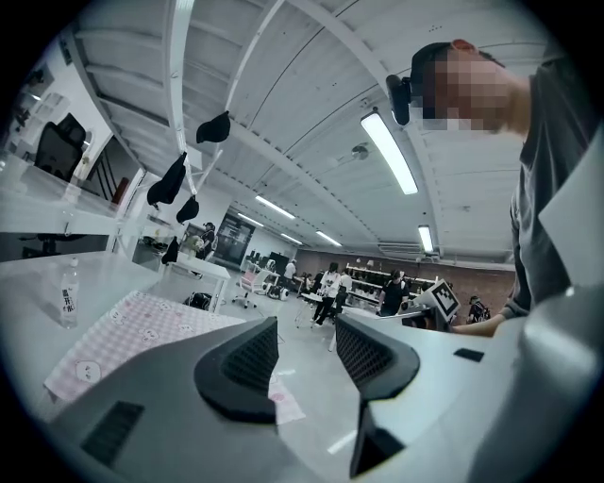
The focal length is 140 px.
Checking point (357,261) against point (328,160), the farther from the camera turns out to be point (357,261).
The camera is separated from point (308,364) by 5 feet.
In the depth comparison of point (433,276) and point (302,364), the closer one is point (302,364).
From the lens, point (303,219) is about 15 feet away.
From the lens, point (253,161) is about 9 feet away.
